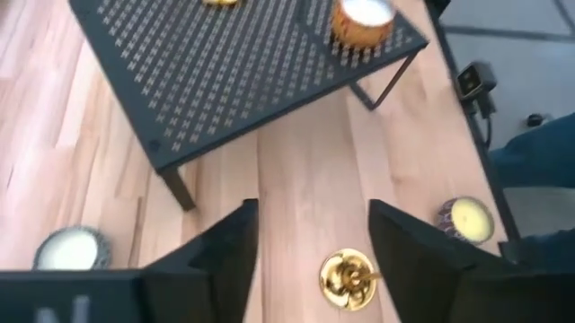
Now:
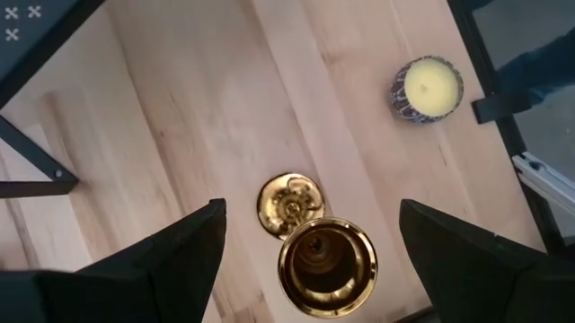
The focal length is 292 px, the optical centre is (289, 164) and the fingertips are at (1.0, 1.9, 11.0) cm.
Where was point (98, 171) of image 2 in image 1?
[211, 204]
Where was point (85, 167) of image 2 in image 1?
[203, 198]
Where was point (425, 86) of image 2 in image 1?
[466, 217]
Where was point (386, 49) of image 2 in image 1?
[436, 186]
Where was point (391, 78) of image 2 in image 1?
[439, 206]
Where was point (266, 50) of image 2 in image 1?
[354, 162]
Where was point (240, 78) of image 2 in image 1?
[331, 173]
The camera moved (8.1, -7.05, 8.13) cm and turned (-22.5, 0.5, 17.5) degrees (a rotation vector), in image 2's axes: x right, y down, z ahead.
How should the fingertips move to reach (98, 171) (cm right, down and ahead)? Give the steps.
In image 1: (211, 204)
Lens distortion: small
Corrected for the turn = (211, 204) rotated by (22.5, -0.5, -17.5) degrees = (206, 112)
Shift in x = 206 - 98 = 108 px
Pixels from centre = 206 - 289 = -83 px
Depth = (focal length * move right - pixels from centre * move ahead) / shift = (292 * 8.1 - (-83) * 8.13) / 108 = (2365.2 - (-674.79)) / 108 = 3039.99 / 108 = 28.1 cm
Right of the camera ~ -18.7 cm
Down from the camera ~ 0.7 cm
Offset = (right, down, depth) - fingertips = (-18.7, 0.7, 28.1) - (1.0, 1.9, 11.0) = (-19.7, -1.2, 17.1) cm
Between the fingers? no
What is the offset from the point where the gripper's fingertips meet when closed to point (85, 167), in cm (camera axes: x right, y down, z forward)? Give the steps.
In image 1: (203, 198)
Lens distortion: small
Corrected for the turn = (203, 198) rotated by (22.5, -0.5, -17.5) degrees = (196, 109)
Shift in x = 196 - 85 = 111 px
Pixels from centre = 196 - 289 = -93 px
Depth = (focal length * move right - pixels from centre * move ahead) / shift = (292 * 8.1 - (-93) * 8.13) / 111 = (2365.2 - (-756.09)) / 111 = 3121.29 / 111 = 28.1 cm
Right of the camera ~ -19.9 cm
Down from the camera ~ 0.3 cm
Offset = (right, down, depth) - fingertips = (-19.9, 0.3, 28.1) - (1.0, 1.9, 11.0) = (-20.9, -1.6, 17.1) cm
Between the fingers? no
